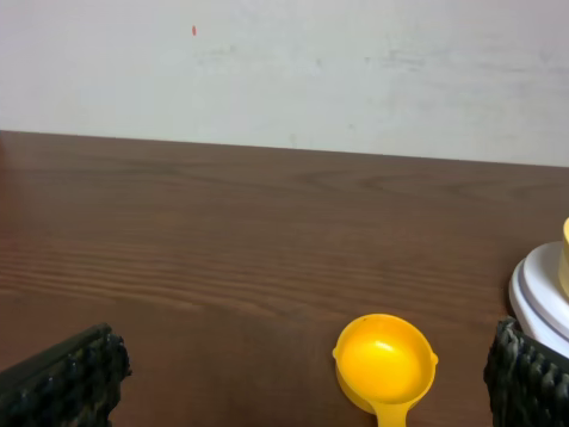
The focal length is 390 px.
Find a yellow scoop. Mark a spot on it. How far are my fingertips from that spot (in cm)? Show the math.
Where the fingertips would meet: pixel (305, 352), depth ≈ 9.5 cm
Yellow scoop: pixel (387, 359), depth ≈ 26.9 cm
Ahead = object depth - fingertip depth = 26.9 - 9.5 = 17.4 cm
Right of the fingertips ≈ 5.5 cm
Down from the fingertips ≈ 6.6 cm
Distance = √(ahead² + right² + down²) = √(17.4² + 5.5² + 6.6²) = 19.4 cm
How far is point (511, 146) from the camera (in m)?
0.583
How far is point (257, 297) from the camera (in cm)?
32.9
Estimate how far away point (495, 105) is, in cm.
55.2
